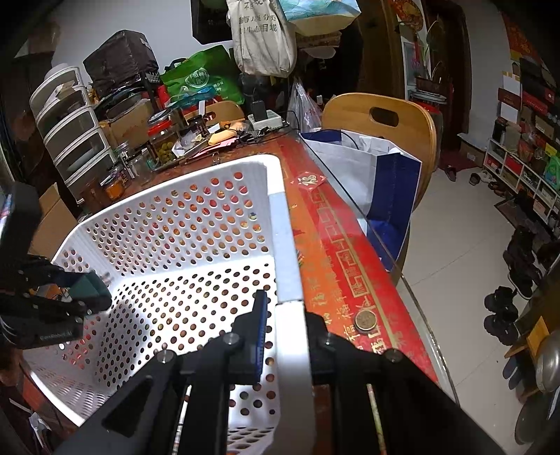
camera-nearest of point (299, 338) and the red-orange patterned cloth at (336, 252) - point (299, 338)
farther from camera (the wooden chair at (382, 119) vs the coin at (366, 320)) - the wooden chair
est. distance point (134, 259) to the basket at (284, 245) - 24.6 cm
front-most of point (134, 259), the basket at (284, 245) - the basket at (284, 245)
